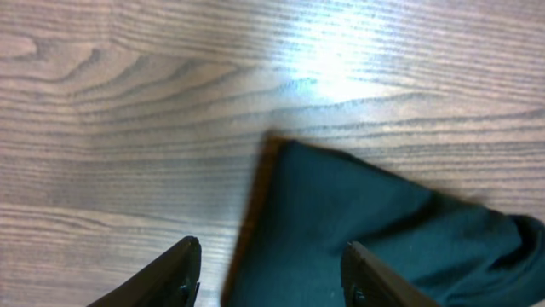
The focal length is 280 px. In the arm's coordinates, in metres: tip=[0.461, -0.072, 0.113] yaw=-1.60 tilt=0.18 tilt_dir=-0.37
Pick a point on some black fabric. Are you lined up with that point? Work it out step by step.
Black fabric: pixel (464, 250)
Spot straight below the gripper: (262, 154)
Error right in the picture ≈ 0.168 m
Error up in the picture ≈ -0.081 m
Picture right, in the arm's axes = (cos(yaw), sin(yaw)) = (cos(-1.60), sin(-1.60)) = (-0.029, -1.000)
Picture up, in the arm's axes = (-sin(yaw), cos(yaw)) = (1.000, -0.029)
Move = error right × picture right + error up × picture up = 0.168 × (-0.029, -1.000) + (-0.081) × (1.000, -0.029) = (-0.086, -0.166) m
Target = tip + move = (0.461, -0.072) + (-0.086, -0.166) = (0.375, -0.238) m
Distance to move = √((-0.086)² + (-0.166)²) = 0.187 m
Lined up (within 0.02 m)? 0.187 ≥ 0.02, so no
